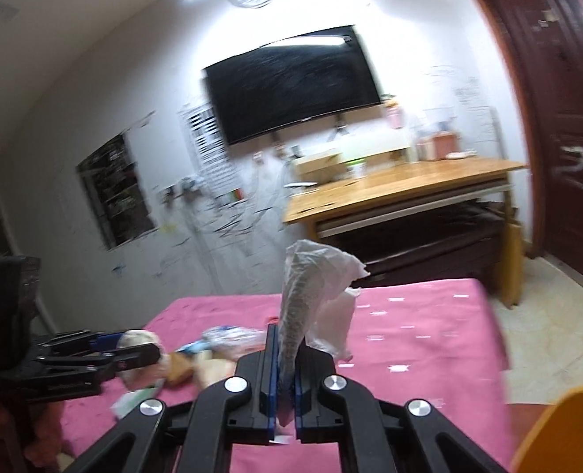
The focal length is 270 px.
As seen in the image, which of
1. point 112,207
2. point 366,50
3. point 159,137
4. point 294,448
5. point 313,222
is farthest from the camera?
point 112,207

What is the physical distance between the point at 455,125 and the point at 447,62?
1.543ft

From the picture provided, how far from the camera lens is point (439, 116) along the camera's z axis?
1.419m

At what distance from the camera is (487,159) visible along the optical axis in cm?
112.2

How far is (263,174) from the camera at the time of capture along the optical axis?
5.358 ft

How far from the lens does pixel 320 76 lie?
138.0 centimetres

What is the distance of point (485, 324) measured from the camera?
234mm

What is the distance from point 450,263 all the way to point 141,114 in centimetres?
205.3

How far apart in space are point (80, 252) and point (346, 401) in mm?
2610

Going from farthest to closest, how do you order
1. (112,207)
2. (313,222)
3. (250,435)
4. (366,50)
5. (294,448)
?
(112,207)
(366,50)
(313,222)
(294,448)
(250,435)

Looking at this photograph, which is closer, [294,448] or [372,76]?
[294,448]

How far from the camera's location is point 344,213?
1055mm

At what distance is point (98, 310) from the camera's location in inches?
80.23

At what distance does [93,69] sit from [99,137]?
0.621 m

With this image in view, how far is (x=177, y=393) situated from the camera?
277 millimetres

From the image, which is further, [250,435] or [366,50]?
[366,50]

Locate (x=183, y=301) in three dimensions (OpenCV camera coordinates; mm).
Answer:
(-239, 141, 554)

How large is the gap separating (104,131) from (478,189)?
2341 mm

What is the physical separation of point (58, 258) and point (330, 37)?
2.895 meters

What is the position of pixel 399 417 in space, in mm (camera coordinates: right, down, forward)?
(33, 52, 62)

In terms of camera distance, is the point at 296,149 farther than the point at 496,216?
Yes

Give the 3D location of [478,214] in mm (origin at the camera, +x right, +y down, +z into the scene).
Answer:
(957, -139, 1150)

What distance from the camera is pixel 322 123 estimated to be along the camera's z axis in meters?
1.524
